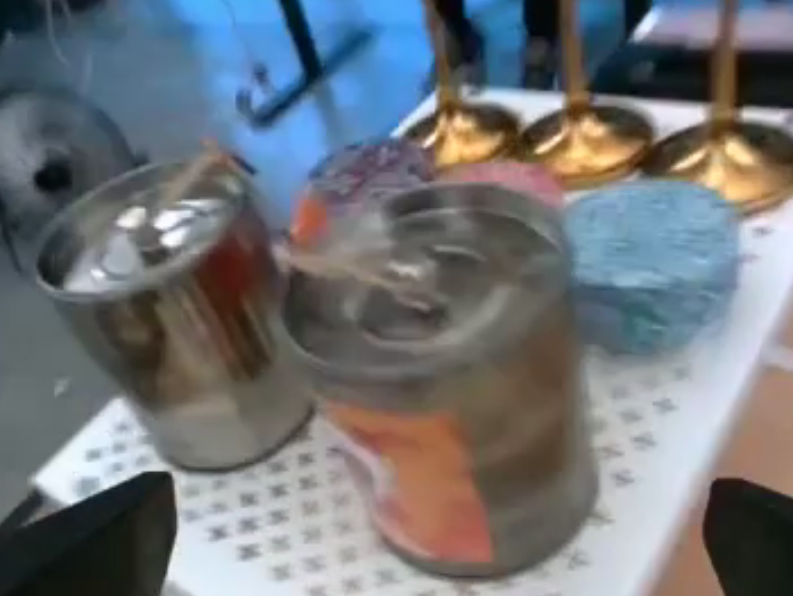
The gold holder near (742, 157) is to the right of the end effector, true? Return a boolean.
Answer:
true
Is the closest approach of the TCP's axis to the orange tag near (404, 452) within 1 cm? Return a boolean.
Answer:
false
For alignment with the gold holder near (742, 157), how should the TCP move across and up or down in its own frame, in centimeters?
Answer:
To center the gold holder near (742, 157) on the tool axis, the gripper moves 14.2 cm to the right and 3.9 cm up.
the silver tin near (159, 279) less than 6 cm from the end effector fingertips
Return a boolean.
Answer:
false
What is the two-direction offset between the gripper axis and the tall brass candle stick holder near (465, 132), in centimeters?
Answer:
Move 3.8 cm to the right and 4.6 cm up.
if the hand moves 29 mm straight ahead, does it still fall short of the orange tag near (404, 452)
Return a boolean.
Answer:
true
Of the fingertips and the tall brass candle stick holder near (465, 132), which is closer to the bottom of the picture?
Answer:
The fingertips are nearer the bottom of the picture than the tall brass candle stick holder near (465, 132).
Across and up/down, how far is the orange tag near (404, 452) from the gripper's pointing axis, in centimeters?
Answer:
In the gripper's frame, pointing the fingers straight at the orange tag near (404, 452) calls for a shift of 0.2 cm to the left and 2.3 cm down.
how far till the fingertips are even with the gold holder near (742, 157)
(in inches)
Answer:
About 8.5 in along the axis.
